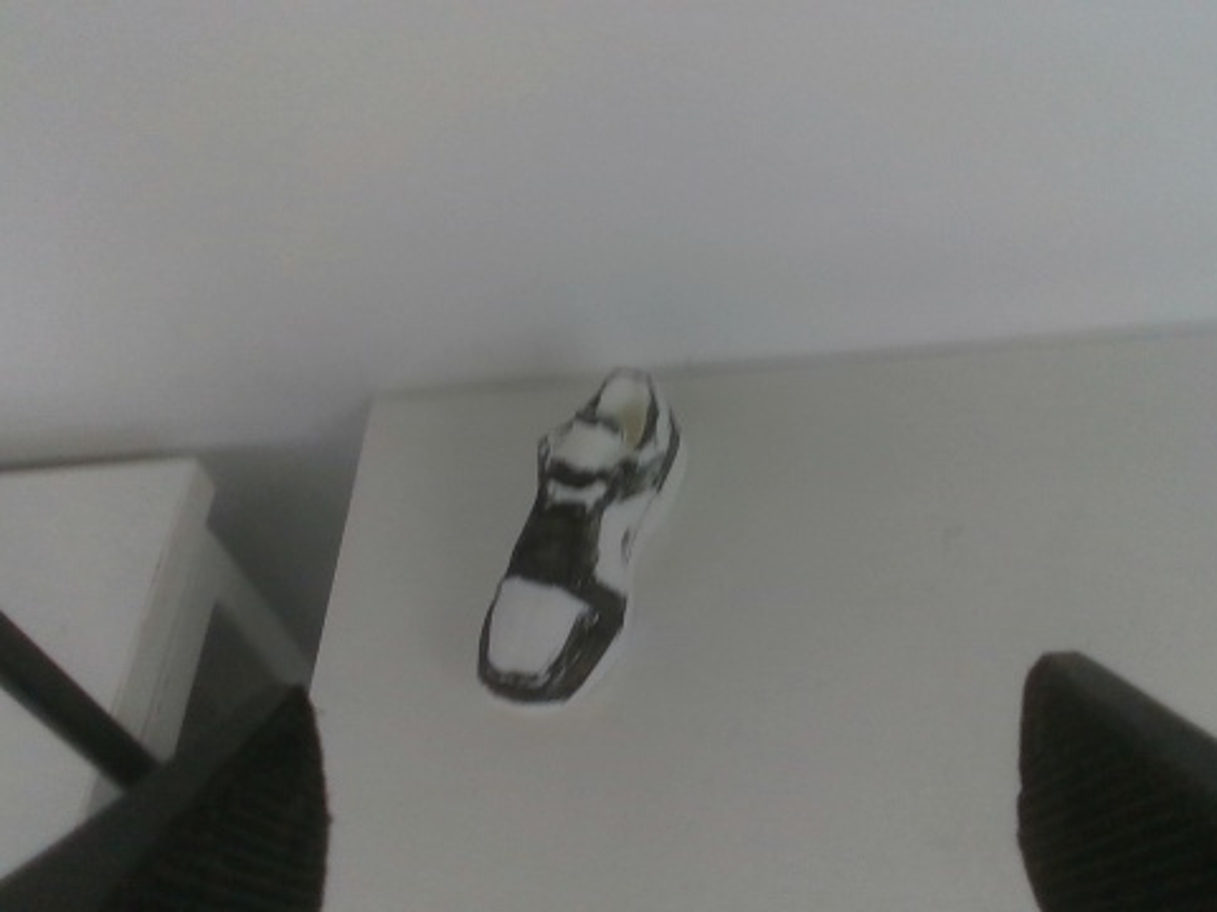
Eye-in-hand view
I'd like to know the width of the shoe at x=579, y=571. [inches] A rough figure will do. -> 2 inches.
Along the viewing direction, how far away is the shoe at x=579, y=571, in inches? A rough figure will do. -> 19 inches.
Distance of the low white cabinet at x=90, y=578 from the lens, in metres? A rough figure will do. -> 0.58 metres.
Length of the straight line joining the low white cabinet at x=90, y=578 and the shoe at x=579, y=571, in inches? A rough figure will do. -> 11 inches.
